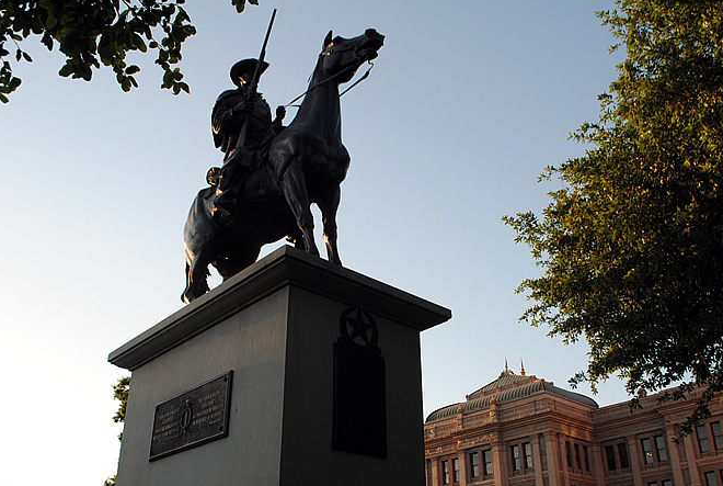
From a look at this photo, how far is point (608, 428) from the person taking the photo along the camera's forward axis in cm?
5267

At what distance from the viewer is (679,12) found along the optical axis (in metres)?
12.1

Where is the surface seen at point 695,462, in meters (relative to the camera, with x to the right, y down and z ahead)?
(24.07, 15.81, 45.22)

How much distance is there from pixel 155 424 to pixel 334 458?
199 cm

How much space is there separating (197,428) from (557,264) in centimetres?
987

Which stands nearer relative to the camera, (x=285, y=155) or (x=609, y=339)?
(x=285, y=155)

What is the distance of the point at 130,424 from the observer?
5735 millimetres

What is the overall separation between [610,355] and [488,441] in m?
45.5

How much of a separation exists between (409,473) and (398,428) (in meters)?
0.31

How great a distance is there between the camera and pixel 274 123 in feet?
20.2

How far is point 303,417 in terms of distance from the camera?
13.1ft

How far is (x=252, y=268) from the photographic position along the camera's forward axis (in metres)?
4.46

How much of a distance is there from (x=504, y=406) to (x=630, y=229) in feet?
152

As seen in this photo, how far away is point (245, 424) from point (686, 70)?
1054 cm

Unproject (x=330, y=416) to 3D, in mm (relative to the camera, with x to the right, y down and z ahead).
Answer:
(-204, 1131, 4150)

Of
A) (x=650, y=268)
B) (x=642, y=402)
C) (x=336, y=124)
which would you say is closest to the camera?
(x=336, y=124)

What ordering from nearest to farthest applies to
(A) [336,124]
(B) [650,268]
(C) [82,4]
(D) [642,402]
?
(C) [82,4]
(A) [336,124]
(B) [650,268]
(D) [642,402]

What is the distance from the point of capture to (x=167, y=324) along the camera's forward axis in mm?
5290

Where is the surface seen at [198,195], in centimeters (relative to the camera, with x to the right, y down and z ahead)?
(-161, -47, 637)

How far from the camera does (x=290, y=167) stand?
5309 mm

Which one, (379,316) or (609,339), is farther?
(609,339)

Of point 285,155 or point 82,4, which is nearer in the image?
point 82,4

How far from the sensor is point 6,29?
13.9 ft
